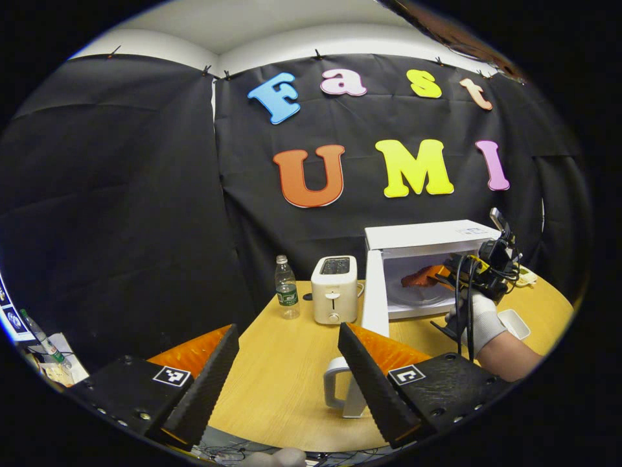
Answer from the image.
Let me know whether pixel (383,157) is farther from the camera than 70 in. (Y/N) N
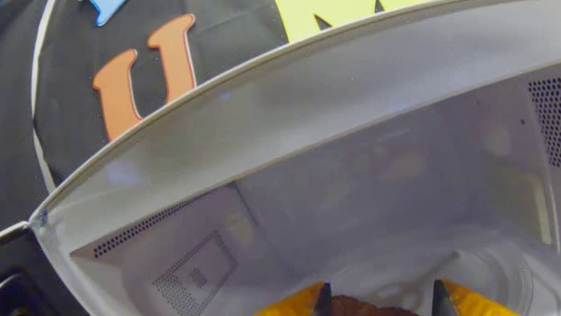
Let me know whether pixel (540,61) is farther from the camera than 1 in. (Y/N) Y
